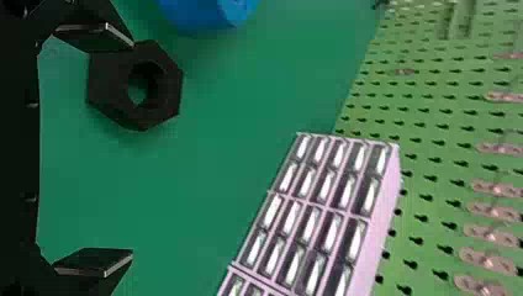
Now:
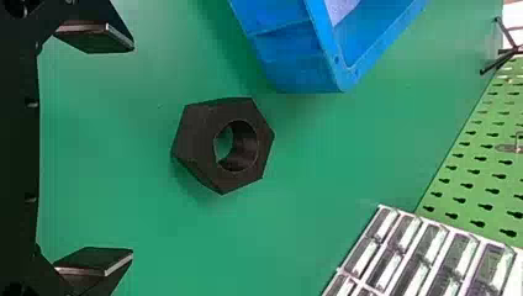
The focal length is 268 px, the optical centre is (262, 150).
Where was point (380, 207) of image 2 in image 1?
[299, 135]
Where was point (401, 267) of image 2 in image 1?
[316, 177]
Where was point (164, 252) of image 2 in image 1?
[101, 194]
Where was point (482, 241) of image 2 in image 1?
[370, 143]
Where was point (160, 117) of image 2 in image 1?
[64, 67]
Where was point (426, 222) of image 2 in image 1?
[333, 139]
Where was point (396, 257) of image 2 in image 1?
[312, 170]
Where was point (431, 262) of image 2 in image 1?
[337, 167]
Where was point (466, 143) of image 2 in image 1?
[365, 72]
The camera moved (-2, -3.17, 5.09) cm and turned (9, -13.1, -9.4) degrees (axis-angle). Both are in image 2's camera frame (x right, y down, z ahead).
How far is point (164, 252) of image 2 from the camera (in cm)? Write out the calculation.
Match in image 1: (101, 194)
Lens distortion: small
Without the rotation = (101, 194) rotated by (-9, 13.1, 9.4) degrees = (164, 211)
Shift in y = 211 - 252 = -41 px
Pixels from centre = 211 - 150 = 61 px
Depth = (focal length * move down - pixels from centre * move ahead) / shift = (268 * (-3.17) - 61 * 5.09) / (-41) = (-849.56 - 310.49) / (-41) = -1160.05 / (-41) = 28.3 cm
